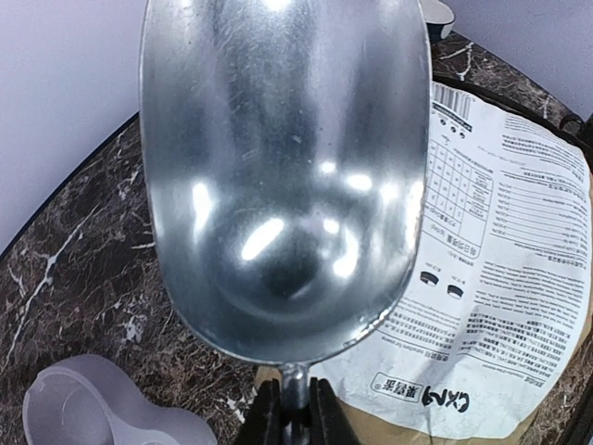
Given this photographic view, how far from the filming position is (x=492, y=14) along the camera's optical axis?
1.437 feet

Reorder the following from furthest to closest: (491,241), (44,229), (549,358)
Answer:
1. (44,229)
2. (491,241)
3. (549,358)

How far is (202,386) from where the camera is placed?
0.901 feet

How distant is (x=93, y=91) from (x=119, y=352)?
1.127 ft

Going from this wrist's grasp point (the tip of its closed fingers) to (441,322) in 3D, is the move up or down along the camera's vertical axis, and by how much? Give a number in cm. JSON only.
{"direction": "down", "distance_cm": 2.0}

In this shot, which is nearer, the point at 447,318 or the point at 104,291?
the point at 447,318

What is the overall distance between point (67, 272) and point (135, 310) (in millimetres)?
119

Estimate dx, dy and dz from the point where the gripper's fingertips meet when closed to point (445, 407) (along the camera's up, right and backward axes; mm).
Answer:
(-74, 107, -85)

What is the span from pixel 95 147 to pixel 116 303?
256 millimetres

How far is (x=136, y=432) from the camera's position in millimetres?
212

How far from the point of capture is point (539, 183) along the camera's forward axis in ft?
0.71

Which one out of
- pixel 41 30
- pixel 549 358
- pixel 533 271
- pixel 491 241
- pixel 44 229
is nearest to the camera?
pixel 549 358

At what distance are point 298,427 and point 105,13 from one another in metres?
0.46

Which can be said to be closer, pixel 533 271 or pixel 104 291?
pixel 533 271

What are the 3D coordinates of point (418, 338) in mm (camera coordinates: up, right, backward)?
(-84, 95, -209)

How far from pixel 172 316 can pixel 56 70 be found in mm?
340

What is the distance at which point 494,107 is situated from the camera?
254mm

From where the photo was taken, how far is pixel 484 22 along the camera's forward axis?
0.47 metres

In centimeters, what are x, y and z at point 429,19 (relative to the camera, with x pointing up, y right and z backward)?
(34.1, 23.4, -41.8)

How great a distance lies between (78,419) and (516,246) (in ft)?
1.54

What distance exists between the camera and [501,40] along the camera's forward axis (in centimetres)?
46.5

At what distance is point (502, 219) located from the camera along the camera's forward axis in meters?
0.23

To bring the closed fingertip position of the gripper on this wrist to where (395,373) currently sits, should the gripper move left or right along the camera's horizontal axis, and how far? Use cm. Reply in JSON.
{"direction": "right", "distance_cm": 7.5}

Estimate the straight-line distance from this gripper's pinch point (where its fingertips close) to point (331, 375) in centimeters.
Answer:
14.1

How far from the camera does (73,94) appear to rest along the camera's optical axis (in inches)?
13.32

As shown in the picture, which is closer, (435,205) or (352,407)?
(352,407)

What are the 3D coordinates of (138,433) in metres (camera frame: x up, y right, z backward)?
(-0.180, -0.129, -0.211)
